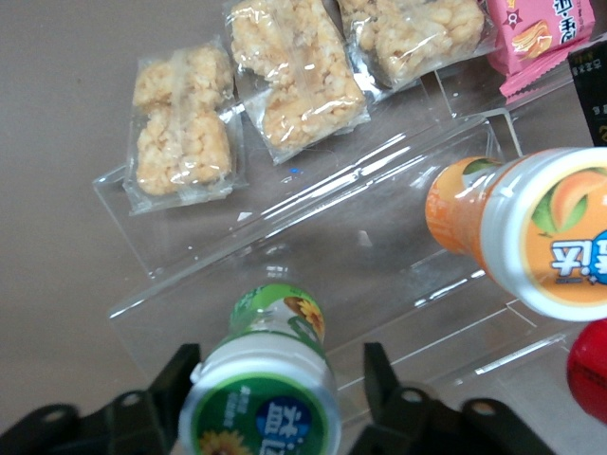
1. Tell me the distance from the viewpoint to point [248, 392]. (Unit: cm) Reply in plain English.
Point [248, 392] lies at roughly 11.7 cm from the camera.
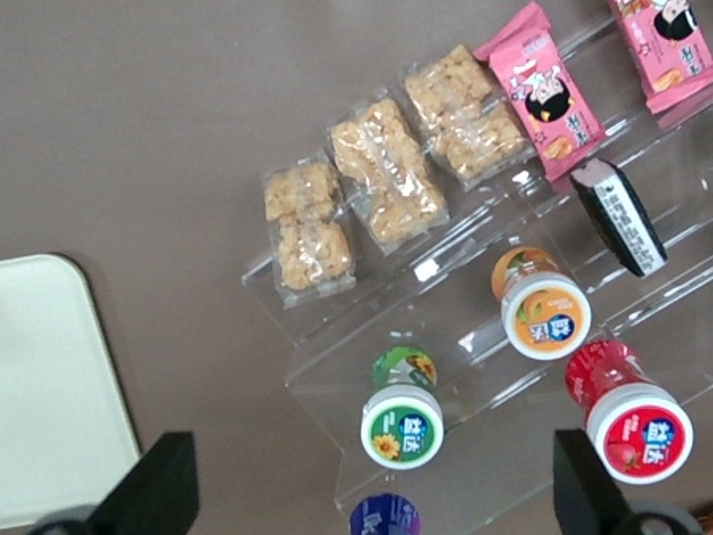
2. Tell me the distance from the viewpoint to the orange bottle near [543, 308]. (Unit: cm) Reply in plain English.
The orange bottle near [543, 308] lies at roughly 38.0 cm from the camera.
